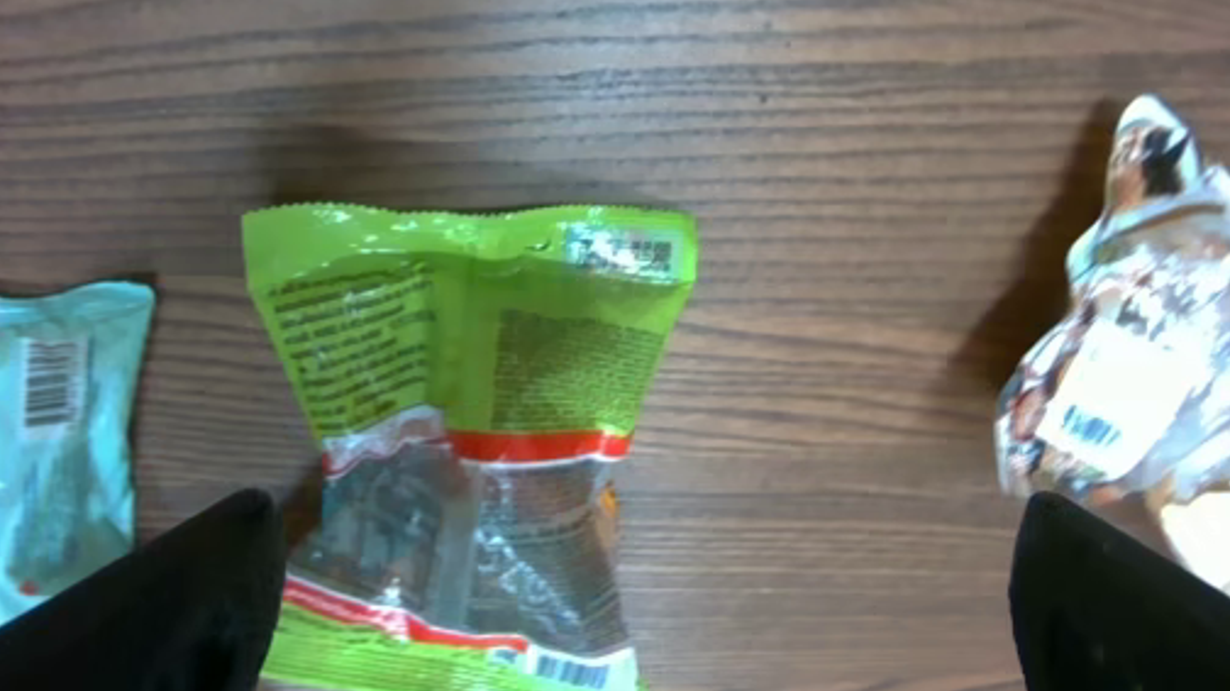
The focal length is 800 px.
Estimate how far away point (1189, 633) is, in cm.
6.5
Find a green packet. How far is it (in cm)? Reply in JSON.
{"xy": [469, 328], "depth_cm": 24.2}
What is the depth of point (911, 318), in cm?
30.8
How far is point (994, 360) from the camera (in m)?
0.319
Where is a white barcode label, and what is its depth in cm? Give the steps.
Pixel: (52, 360)
Opposite edges: (53, 343), (53, 435)
Apparent span = 435 − 343 = 92 px
Actual span ≈ 2.7 cm
Depth = focal length × actual span ÷ apparent span = 800 × 2.7 ÷ 92 = 23.5 cm
